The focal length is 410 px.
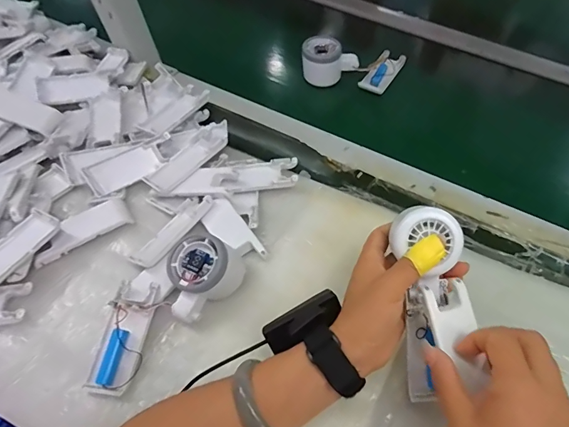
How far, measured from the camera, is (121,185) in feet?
1.735

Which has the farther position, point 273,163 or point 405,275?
point 273,163

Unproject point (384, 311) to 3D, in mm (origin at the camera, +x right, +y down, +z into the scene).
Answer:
(78, 76, 303)

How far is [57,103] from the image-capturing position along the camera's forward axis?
603mm

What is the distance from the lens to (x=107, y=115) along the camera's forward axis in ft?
1.916

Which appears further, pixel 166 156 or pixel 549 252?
pixel 166 156

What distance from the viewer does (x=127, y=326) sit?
0.413m

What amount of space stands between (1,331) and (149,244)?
0.152 metres

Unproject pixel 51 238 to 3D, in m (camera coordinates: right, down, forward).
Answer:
(-0.239, 0.028, 0.482)

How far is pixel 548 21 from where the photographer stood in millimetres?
1047

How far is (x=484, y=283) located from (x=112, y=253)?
41.5 cm

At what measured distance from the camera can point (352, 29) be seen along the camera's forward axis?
1.068 m

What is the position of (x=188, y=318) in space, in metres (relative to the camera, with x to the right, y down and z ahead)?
(-0.089, 0.102, 0.411)

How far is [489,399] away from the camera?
9.33 inches

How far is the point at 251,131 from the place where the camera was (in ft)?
1.865

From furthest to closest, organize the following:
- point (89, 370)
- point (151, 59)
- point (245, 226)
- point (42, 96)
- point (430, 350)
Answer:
point (151, 59) → point (42, 96) → point (245, 226) → point (89, 370) → point (430, 350)

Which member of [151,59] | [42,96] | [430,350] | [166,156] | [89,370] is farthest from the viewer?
[151,59]

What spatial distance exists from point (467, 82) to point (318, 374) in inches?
51.66

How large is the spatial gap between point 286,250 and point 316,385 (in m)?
0.182

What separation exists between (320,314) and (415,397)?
0.367ft

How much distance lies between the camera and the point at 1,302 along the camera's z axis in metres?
0.454

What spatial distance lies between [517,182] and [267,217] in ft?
3.371
